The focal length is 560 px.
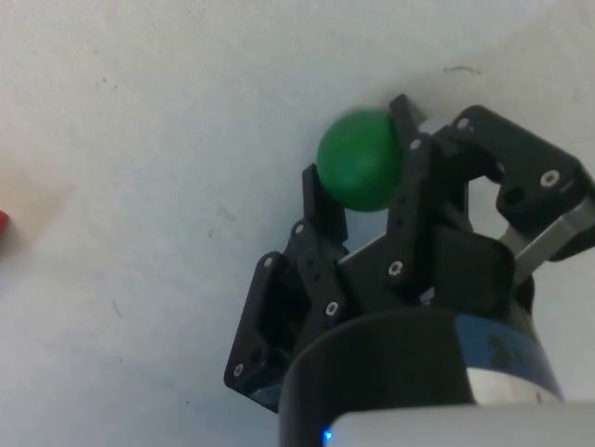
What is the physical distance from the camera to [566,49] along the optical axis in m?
0.239

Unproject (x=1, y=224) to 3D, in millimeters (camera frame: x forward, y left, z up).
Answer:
(283, 148, 4)

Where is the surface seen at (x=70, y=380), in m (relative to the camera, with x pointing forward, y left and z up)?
(0.378, 0.152, -0.097)

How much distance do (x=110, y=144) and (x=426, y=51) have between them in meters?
0.147

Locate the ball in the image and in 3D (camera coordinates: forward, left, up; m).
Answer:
(360, 161), at (0.235, -0.025, 0.030)

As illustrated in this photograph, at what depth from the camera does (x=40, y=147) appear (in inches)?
10.36

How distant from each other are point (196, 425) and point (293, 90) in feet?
0.897

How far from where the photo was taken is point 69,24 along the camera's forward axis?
22.7cm

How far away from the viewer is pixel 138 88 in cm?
24.5

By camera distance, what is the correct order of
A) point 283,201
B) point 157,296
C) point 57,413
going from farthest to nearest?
point 57,413 > point 157,296 > point 283,201

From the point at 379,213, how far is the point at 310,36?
0.328 ft

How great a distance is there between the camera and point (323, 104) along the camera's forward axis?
25.2 centimetres

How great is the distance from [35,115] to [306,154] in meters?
0.122

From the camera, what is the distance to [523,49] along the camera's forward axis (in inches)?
9.38

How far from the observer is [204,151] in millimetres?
266

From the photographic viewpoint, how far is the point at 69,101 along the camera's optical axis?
24.9 centimetres

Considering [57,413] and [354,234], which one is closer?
[354,234]

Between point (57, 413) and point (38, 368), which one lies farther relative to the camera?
point (57, 413)
